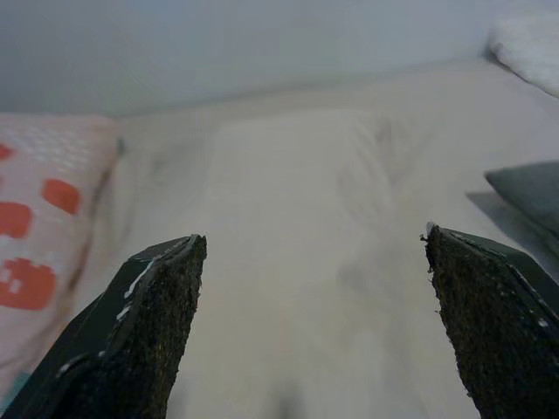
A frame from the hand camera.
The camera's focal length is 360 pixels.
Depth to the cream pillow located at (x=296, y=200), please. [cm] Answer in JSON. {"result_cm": 36.9}
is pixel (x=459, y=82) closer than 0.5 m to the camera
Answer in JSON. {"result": false}
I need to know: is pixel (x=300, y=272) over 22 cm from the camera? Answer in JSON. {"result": true}
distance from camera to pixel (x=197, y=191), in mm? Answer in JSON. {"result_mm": 383}
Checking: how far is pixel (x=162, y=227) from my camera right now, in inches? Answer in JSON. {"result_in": 13.9}
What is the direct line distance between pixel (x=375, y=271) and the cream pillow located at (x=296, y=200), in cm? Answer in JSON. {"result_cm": 10.5}
